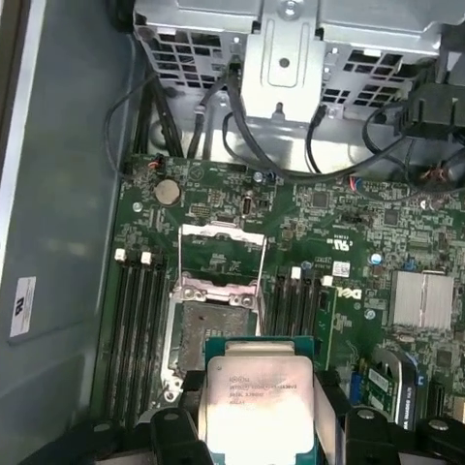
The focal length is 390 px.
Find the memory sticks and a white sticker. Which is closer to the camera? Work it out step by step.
Memory sticks: pixel (139, 329), depth ≈ 30.2 cm
White sticker: pixel (21, 305), depth ≈ 19.9 cm
Compare the depths: 19.9 < 30.2
Closer: white sticker
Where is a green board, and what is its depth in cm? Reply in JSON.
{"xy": [338, 222], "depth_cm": 30.8}
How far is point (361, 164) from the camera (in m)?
0.298
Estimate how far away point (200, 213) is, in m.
0.311
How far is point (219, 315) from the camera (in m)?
0.301
